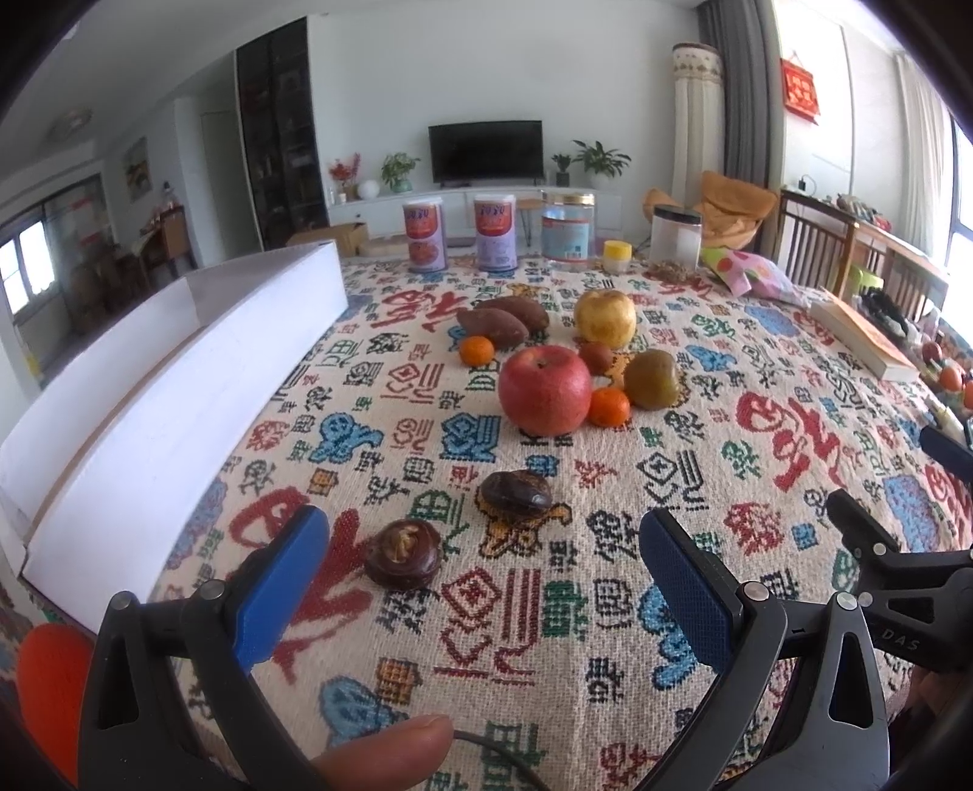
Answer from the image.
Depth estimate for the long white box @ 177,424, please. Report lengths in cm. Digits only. 20.5
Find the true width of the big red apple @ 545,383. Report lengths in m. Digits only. 0.064
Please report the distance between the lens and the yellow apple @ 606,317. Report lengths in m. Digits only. 0.334
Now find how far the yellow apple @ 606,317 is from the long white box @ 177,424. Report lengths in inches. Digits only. 14.7
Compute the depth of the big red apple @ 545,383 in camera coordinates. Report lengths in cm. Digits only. 23.8
